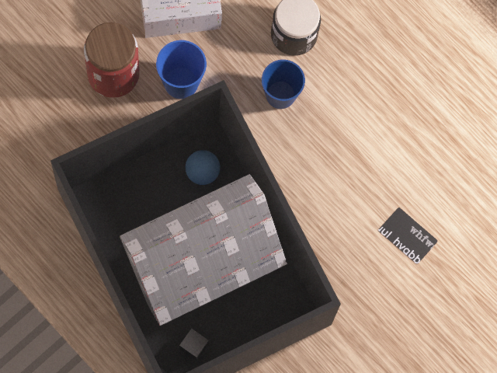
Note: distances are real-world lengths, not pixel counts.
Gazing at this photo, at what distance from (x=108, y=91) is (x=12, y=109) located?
0.166m

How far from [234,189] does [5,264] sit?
43.9cm

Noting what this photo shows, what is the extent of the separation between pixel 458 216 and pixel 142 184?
52.3cm

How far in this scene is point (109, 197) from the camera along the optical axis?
2900 mm

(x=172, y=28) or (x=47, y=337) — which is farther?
(x=47, y=337)

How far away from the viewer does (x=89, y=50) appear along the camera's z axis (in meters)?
2.820

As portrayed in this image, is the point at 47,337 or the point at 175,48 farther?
the point at 47,337

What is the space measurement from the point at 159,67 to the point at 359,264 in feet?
1.499

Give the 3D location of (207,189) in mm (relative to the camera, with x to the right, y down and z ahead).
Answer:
(-67, 4, 2910)

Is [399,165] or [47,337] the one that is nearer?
[399,165]

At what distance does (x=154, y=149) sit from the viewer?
2.922 m

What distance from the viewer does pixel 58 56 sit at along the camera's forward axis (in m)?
2.964

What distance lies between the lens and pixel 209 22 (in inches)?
116.07

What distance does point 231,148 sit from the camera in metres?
2.930

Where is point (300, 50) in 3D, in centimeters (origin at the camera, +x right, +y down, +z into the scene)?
(8.6, -22.6, 295.4)

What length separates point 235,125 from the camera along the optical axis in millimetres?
2810

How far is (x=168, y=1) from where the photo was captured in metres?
2.918
